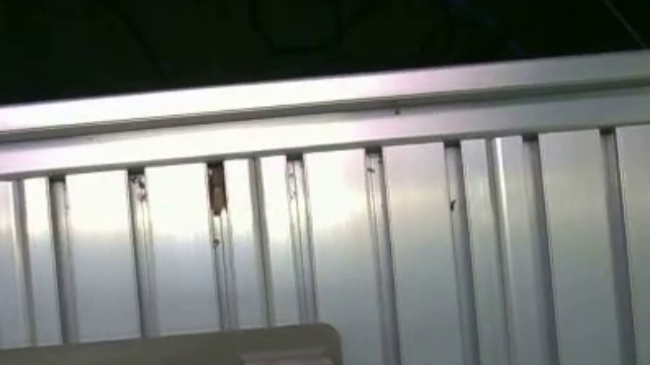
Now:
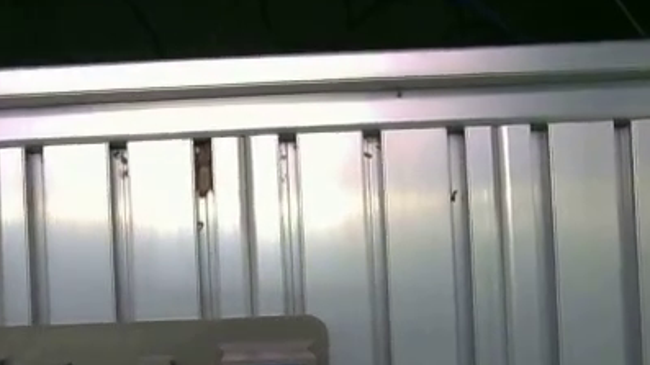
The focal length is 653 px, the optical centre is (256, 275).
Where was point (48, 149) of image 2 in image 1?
[70, 178]
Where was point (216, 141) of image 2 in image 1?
[228, 163]
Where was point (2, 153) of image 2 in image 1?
[27, 183]
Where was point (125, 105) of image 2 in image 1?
[140, 133]
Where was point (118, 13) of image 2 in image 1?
[112, 28]
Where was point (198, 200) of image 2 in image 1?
[213, 219]
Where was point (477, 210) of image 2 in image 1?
[475, 217]
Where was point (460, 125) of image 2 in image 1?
[456, 138]
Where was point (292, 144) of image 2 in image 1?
[299, 163]
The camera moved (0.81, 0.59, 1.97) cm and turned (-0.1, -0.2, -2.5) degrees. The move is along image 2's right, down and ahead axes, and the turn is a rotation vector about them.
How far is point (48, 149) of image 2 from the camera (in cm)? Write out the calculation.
In image 1: (70, 178)
Lens distortion: small
Corrected for the turn = (70, 178) rotated by (0.1, 0.2, 2.5) degrees = (77, 169)
Shift in x = 77 - 48 = 29 px
Pixels from centre = 77 - 256 = -179 px
Depth = (focal length * move right - pixels from centre * move ahead) / shift = (653 * 0.81 - (-179) * 1.97) / 29 = (528.93 - (-352.63)) / 29 = 881.56 / 29 = 30.4 cm
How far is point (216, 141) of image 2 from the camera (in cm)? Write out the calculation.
In image 1: (228, 163)
Lens distortion: small
Corrected for the turn = (228, 163) rotated by (0.1, 0.2, 2.5) degrees = (235, 161)
Shift in y = 161 - 141 = 20 px
Pixels from centre = 161 - 275 = -114 px
Depth = (focal length * move down - pixels from centre * move ahead) / shift = (653 * 0.59 - (-114) * 1.97) / 20 = (385.27 - (-224.58)) / 20 = 609.85 / 20 = 30.5 cm
